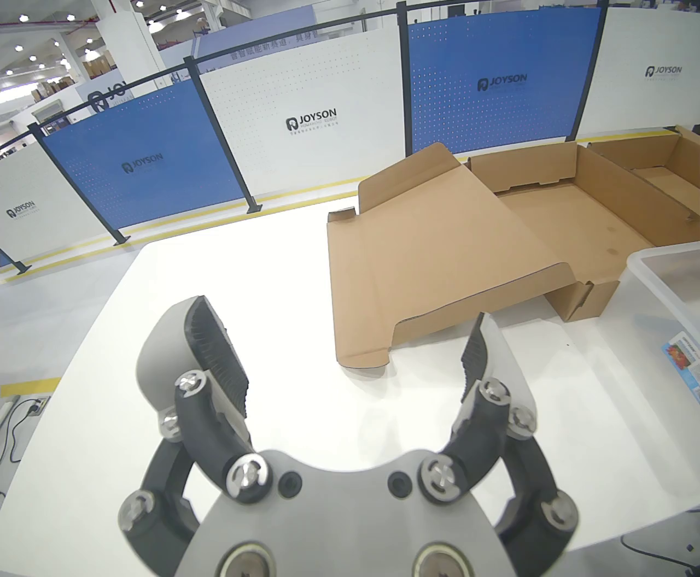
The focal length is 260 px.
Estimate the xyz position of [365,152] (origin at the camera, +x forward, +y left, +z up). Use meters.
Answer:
(2.216, -0.184, 1.254)

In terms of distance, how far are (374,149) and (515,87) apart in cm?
115.3

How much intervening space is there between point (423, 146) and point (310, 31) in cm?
118.8

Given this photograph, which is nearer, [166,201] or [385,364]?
[385,364]

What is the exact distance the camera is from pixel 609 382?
0.244 metres

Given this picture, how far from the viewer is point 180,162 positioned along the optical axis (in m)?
2.156

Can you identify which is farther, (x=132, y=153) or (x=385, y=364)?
(x=132, y=153)

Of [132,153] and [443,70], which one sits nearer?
[443,70]

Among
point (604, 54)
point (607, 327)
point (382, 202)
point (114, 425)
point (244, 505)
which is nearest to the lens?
point (244, 505)

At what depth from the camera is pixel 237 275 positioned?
0.470 metres

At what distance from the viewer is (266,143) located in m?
2.114

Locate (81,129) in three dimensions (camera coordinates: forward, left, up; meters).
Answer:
(1.898, 2.086, 1.355)

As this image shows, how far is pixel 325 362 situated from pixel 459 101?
8.136 feet

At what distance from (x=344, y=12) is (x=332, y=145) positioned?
1127 mm

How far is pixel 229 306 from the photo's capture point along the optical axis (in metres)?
0.420

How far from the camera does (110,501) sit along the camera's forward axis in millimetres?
254

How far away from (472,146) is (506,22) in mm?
826

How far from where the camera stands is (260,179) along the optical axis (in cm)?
232.6

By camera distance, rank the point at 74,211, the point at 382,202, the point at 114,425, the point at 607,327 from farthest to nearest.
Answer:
1. the point at 74,211
2. the point at 382,202
3. the point at 114,425
4. the point at 607,327

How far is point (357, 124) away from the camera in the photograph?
2.057 m

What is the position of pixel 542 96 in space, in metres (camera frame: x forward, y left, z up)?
(1.928, -1.576, 1.605)

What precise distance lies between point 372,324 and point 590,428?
237 millimetres

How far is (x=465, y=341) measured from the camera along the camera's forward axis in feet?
1.007
